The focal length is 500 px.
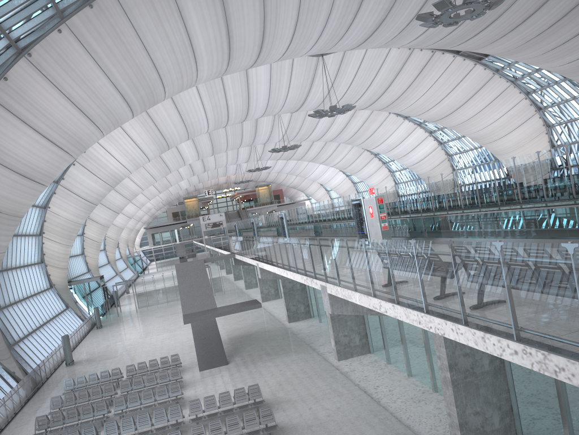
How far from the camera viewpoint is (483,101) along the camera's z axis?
49.2 metres

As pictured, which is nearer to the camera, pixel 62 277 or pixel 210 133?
pixel 62 277

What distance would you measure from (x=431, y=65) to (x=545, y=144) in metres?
15.9

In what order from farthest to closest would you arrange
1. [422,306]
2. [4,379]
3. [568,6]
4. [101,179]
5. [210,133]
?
[210,133] > [101,179] > [568,6] > [4,379] > [422,306]

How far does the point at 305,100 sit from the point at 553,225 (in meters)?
38.5

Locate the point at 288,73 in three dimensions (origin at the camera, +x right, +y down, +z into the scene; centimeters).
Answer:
(-12, -1224, 4265)

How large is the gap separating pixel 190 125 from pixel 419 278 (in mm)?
39594

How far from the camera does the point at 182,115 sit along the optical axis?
42230 millimetres

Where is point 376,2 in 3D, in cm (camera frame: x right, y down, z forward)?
(485, -1191, 2783)

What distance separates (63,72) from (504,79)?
39.5 meters

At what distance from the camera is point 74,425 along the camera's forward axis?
737 inches

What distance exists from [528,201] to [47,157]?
22.2 meters

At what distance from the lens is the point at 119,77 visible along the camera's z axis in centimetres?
2444

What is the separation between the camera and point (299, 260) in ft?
46.1

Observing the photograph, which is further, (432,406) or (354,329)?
(354,329)

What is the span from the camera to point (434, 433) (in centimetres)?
1420

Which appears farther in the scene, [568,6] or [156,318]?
[156,318]

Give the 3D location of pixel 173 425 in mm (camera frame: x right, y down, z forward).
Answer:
(-3903, 7015, 16927)

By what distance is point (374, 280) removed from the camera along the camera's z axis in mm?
8798

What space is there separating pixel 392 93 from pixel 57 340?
36.0 meters

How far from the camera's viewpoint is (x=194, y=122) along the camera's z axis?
1732 inches

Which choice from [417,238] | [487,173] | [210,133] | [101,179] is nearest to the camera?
[487,173]

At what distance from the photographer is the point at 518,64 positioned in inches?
1723
